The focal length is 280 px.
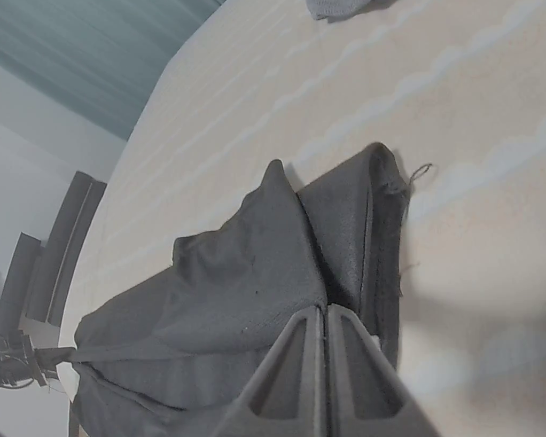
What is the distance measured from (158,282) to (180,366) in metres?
0.10

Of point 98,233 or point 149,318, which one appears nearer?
point 149,318

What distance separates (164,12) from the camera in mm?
1313

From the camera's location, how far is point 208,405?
6.91 inches

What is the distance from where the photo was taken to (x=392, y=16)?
17.8 centimetres

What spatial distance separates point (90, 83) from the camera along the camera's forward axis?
6.109 feet

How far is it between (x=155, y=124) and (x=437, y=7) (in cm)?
69.7

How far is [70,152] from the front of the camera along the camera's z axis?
7.040 ft

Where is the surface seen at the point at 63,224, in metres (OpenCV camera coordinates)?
(-1.637, 0.100, 1.938)

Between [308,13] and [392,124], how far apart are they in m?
0.25

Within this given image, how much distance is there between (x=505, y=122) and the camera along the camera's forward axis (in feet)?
0.32

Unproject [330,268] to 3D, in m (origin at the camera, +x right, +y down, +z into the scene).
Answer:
(0.025, 0.023, 0.123)

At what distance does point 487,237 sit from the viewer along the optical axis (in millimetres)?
97

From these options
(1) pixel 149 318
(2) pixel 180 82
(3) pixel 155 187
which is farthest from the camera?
(2) pixel 180 82

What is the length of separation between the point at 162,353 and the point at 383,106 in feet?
0.88

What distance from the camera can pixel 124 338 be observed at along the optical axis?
28.9 centimetres

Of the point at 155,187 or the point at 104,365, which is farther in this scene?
the point at 155,187

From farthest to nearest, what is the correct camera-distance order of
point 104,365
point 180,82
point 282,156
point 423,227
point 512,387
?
point 180,82 > point 104,365 > point 282,156 > point 423,227 > point 512,387

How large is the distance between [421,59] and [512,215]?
12.0cm

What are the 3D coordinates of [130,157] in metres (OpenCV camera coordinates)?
(-0.431, -0.168, 0.779)

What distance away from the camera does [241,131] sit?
0.942 ft

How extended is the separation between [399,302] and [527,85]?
12.6 centimetres

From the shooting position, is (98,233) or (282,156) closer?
(282,156)
